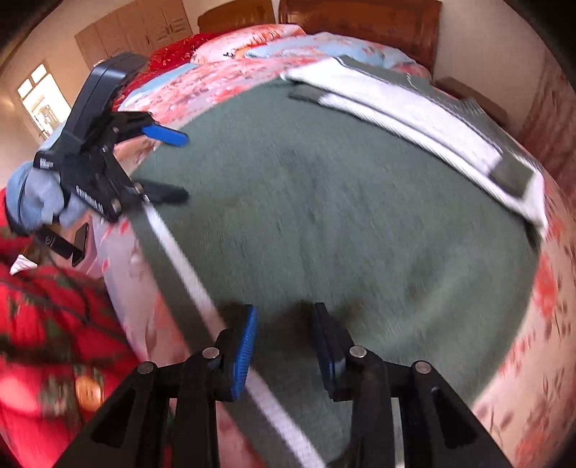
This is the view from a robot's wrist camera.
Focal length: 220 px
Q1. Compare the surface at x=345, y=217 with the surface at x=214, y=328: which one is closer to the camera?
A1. The surface at x=214, y=328

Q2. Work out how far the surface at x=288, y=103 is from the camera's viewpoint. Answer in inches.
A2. 11.0 inches

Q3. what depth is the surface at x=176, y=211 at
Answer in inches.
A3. 8.4 inches

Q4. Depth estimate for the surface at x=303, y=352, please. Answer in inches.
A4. 5.6 inches

